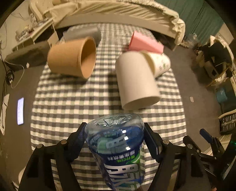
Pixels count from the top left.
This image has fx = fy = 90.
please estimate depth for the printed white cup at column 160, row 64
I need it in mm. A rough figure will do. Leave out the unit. 163
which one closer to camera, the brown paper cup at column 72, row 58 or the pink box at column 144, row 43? brown paper cup
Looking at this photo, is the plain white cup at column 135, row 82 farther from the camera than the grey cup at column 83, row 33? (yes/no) no
